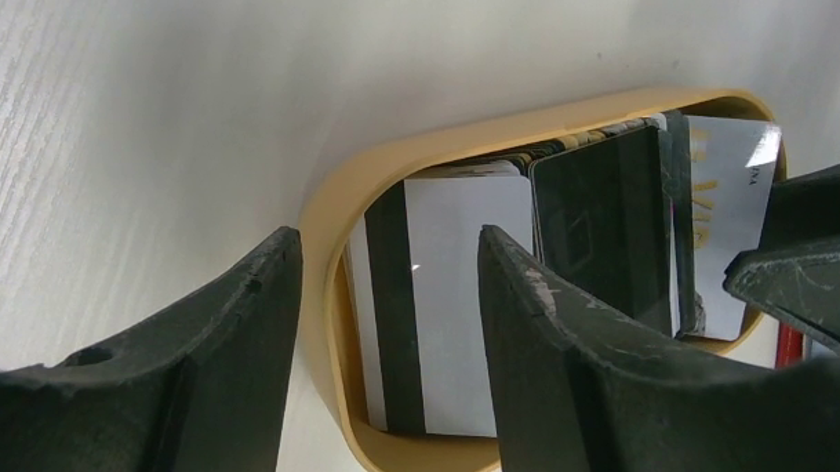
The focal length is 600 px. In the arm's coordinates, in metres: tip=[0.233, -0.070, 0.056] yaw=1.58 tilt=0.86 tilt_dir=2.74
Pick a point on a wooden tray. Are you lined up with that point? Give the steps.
Wooden tray: at (326, 246)
Spot straight below the gripper: (348, 219)
Offset right in the picture: about -0.011 m
Offset up in the picture: about -0.005 m
Picture right, in the arm's axes = (cos(yaw), sin(yaw)) = (cos(1.58), sin(1.58)) = (-0.009, 1.000)
Picture up, in the arm's axes = (-sin(yaw), cos(yaw)) = (-1.000, -0.009)
Move = offset right * picture right + offset up * picture up = -0.011 * (-0.009, 1.000) + (-0.005) * (-1.000, -0.009) = (0.005, -0.011) m
New position = tip + move = (0.233, -0.070) + (0.005, -0.011) = (0.238, -0.081) m
Distance to move = sqrt(0.005^2 + (-0.011)^2) = 0.012 m
Lined up (within 0.02 m)? 0.012 < 0.02, so yes
